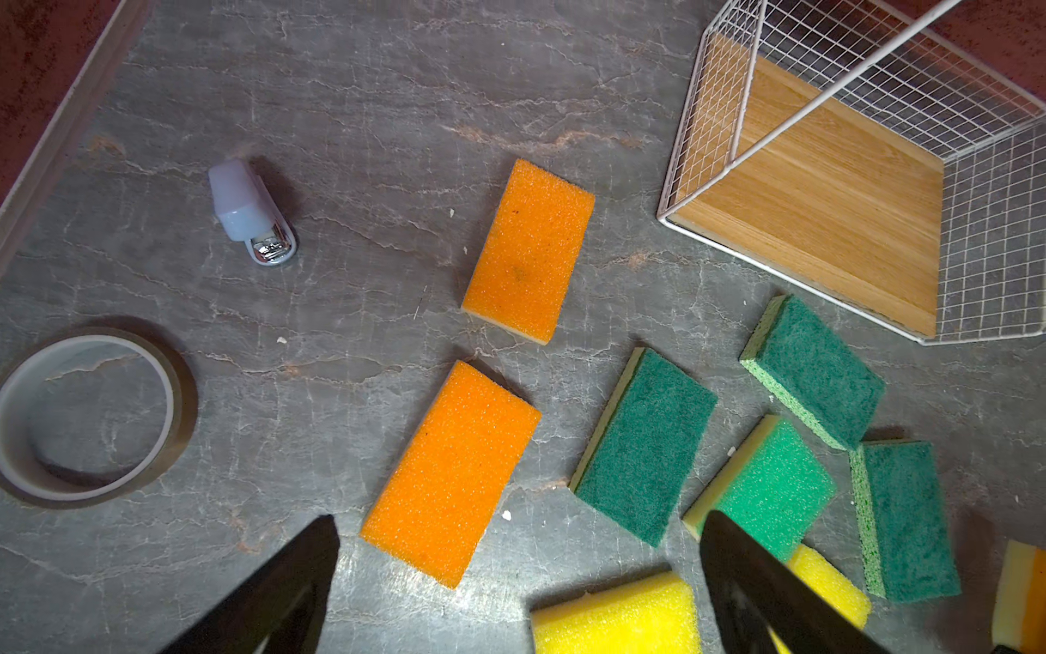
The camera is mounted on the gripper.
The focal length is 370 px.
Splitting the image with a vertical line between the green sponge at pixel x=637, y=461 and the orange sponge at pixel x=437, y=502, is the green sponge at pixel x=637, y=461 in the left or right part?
right

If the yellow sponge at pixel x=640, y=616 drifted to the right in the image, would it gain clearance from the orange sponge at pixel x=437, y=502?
yes

